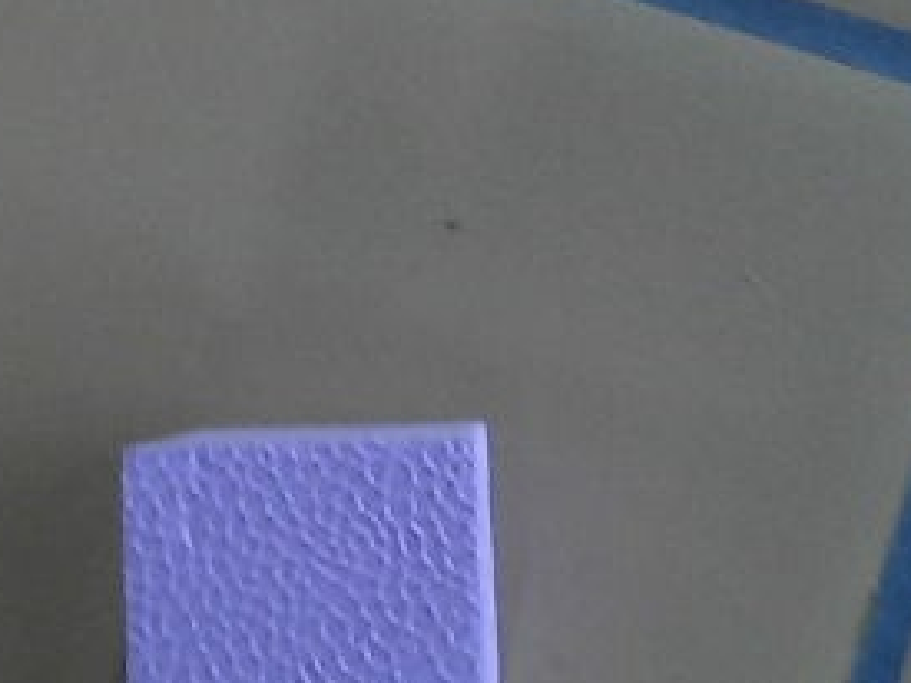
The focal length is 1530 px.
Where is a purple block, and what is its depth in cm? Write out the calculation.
Position in the image: (306, 565)
Edge pixels: (126, 627), (490, 614)
Size in the image = √((490 - 126)² + (627 - 614)²) = 364 px
Real size ≈ 6.1 cm
Distance = focal length · real size / size in the image = 1530 · 6.1 / 364 = 25.6 cm
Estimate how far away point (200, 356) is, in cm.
31.6
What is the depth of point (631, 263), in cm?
31.4
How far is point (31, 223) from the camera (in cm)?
31.6
